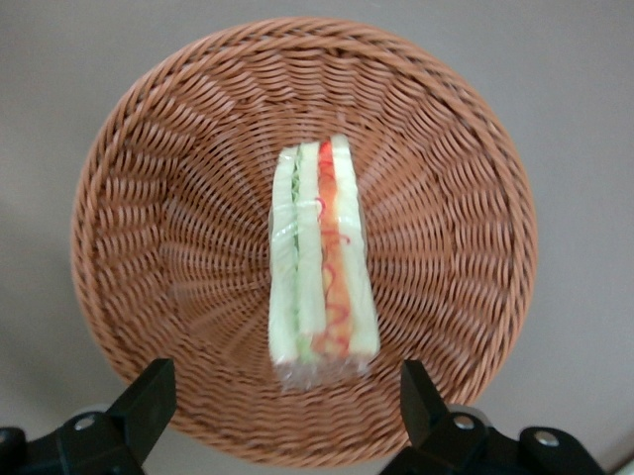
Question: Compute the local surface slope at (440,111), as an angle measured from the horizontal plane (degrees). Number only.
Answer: 53

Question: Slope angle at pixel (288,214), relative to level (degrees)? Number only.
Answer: 53

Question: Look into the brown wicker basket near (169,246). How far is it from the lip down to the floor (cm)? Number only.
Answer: 4.4

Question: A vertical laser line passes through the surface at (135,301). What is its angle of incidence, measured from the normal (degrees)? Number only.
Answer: 60

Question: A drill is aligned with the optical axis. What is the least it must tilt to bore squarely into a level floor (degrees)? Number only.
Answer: 12

